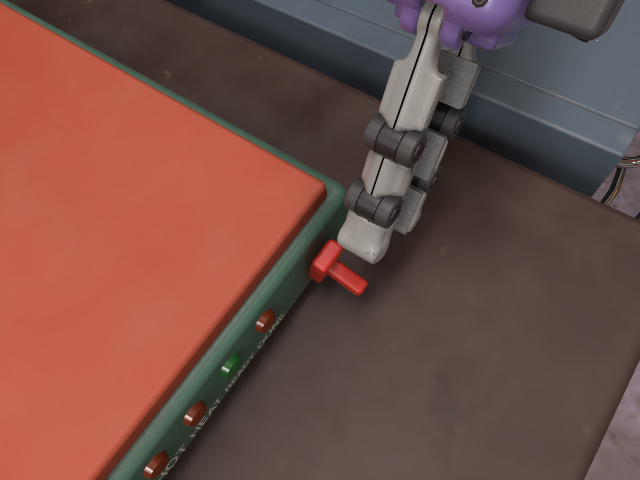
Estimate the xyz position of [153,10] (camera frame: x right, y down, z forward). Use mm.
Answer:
(-127, -175, 366)

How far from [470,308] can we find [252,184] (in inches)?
4.91

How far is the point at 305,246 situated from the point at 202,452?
0.361 ft

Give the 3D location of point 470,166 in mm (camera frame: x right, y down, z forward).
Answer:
(87, -42, 277)

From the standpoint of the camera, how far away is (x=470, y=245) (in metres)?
0.26

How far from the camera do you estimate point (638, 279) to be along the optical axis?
23.9cm

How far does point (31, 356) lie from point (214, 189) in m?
0.10

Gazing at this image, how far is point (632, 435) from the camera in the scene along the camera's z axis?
84.0cm

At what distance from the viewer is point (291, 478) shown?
0.22 meters

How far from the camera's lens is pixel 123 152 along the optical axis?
0.755 ft

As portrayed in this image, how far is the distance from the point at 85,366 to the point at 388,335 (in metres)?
0.14

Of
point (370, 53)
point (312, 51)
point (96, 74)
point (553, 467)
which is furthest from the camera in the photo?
point (312, 51)

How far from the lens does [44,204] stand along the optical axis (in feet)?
0.73

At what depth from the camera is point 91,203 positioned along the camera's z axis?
0.719 ft

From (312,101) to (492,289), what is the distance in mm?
162

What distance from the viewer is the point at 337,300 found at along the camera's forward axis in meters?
0.25

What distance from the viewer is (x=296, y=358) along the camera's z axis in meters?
0.24

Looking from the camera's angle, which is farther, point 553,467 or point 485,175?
point 485,175

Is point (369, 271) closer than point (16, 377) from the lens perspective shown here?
No

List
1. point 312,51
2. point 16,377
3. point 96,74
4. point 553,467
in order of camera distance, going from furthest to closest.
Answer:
point 312,51 → point 96,74 → point 553,467 → point 16,377

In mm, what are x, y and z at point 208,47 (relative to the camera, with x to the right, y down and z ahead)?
(-80, -137, 342)

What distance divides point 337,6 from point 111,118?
0.627 feet
